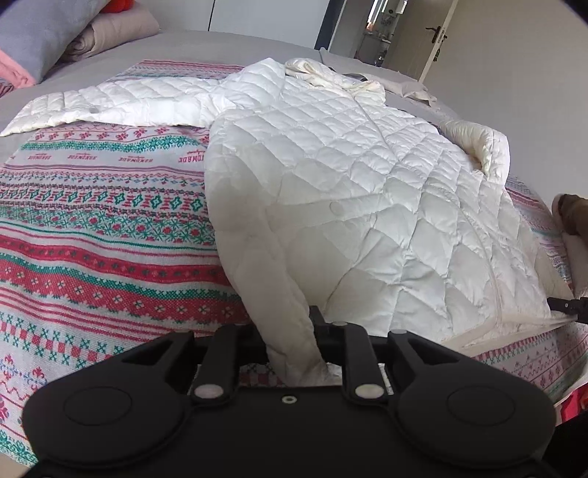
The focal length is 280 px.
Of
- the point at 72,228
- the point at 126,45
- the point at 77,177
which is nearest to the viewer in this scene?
the point at 72,228

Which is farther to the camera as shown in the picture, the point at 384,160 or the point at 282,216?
the point at 384,160

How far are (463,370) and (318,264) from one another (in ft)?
0.397

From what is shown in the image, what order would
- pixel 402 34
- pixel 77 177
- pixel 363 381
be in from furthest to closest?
pixel 402 34
pixel 77 177
pixel 363 381

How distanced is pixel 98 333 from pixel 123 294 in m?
0.030

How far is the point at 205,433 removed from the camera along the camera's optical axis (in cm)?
4.5

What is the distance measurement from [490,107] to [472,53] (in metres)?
0.482

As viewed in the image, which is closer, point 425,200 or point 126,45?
point 425,200

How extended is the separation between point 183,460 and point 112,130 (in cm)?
33.5

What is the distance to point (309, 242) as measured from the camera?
0.182 meters

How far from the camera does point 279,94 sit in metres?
0.367

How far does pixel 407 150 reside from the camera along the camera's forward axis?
0.346m

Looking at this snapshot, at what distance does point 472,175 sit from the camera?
1.208 ft

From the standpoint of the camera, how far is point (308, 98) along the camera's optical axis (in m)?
0.393

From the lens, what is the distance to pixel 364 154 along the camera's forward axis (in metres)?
0.290

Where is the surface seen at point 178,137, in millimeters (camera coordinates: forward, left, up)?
(248, 112, 115)

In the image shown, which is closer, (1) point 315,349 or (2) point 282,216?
(1) point 315,349

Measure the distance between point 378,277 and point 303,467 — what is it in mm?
147

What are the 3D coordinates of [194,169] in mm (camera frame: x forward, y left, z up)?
(234, 86, 74)

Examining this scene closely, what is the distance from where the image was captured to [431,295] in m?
0.169

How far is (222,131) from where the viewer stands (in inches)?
9.54

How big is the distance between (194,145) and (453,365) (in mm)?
266

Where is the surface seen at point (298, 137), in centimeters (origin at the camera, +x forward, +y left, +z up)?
(27.8, -1.1, 12.1)
